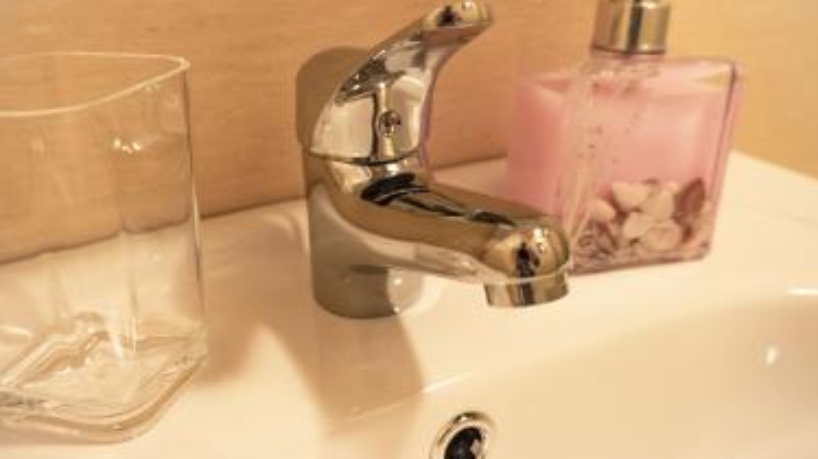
| the faucet lever handle seen at x=381, y=88 depth (from camera) | 26 centimeters |
| estimated width of the faucet lever handle seen at x=381, y=88 | 4 centimeters |
| closer to viewer the glass soap bottle seen at x=630, y=123 vs the chrome faucet seen at x=401, y=186 | The chrome faucet |
